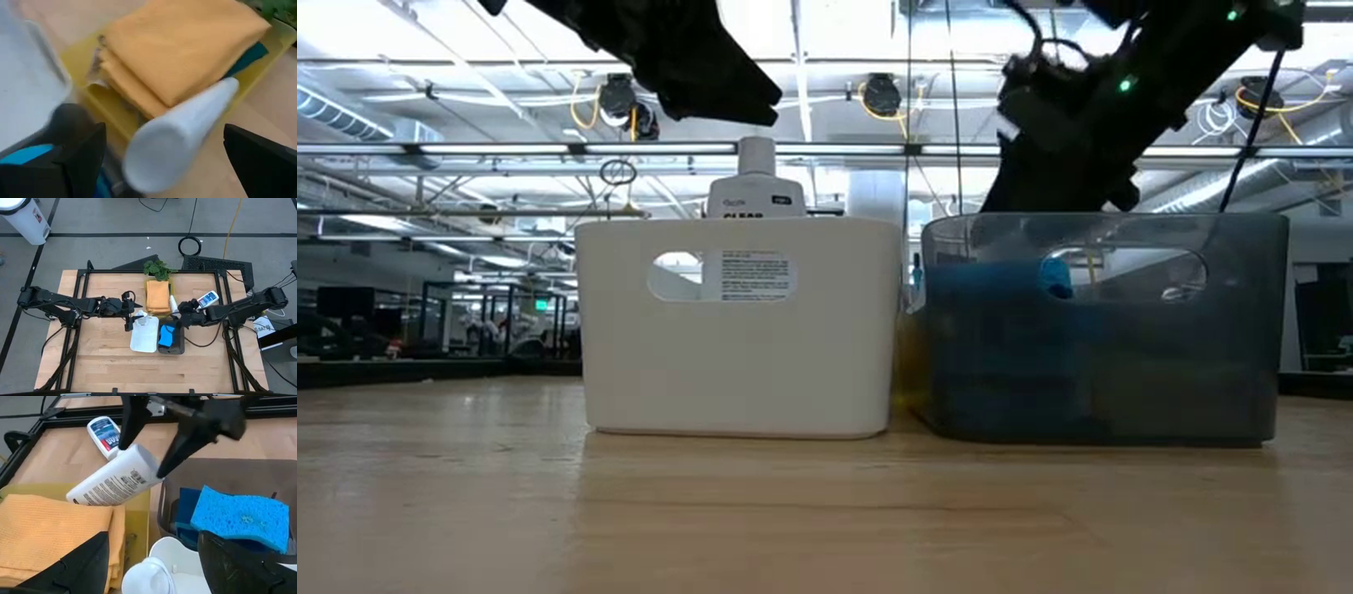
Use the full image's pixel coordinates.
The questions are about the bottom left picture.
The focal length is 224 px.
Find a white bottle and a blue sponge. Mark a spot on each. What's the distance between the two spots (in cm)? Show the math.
White bottle: at (112, 477), depth ≈ 28.4 cm
Blue sponge: at (242, 516), depth ≈ 25.8 cm
Gap in the image plane ≈ 16.0 cm
Depth gap = 28.4 - 25.8 = 2.6 cm
Straight-line distance = √(gap in the image plane² + depth gap²) = √(16.0² + 2.6²) = 16.2 cm
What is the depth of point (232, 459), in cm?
31.4
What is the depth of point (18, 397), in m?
2.97
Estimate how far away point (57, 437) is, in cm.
57.2
